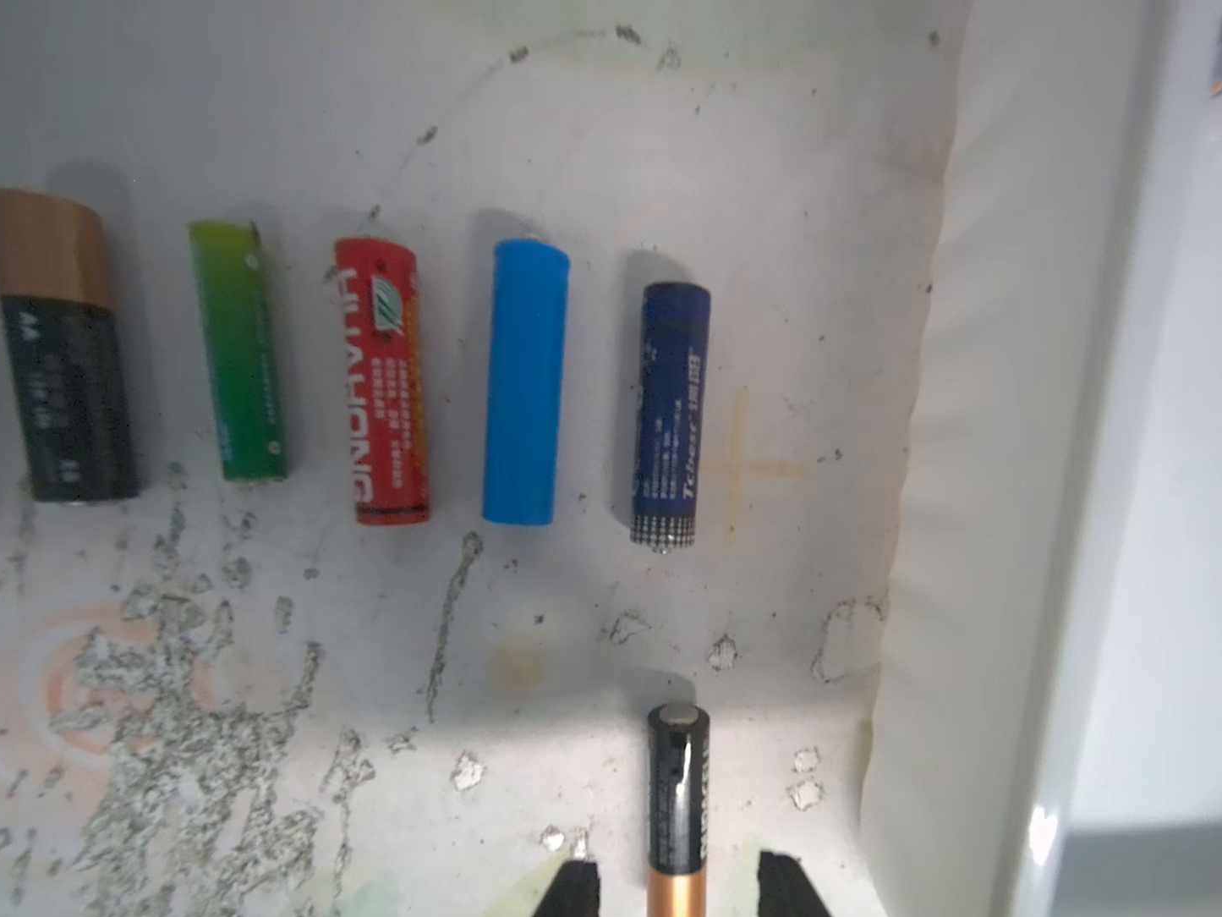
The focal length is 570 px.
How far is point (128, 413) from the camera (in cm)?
10.9
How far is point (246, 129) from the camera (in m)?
0.104
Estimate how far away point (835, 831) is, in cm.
14.1
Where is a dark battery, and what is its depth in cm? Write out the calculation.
Location: (675, 315)
Endpoints: (639, 415), (701, 419)
Apparent size = √((701 - 639)² + (419 - 415)²) = 62 px
Actual size ≈ 1.2 cm
Distance = focal length · actual size / apparent size = 570 · 1.2 / 62 = 11.0 cm
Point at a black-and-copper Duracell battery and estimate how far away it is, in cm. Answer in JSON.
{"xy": [49, 259], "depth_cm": 9.4}
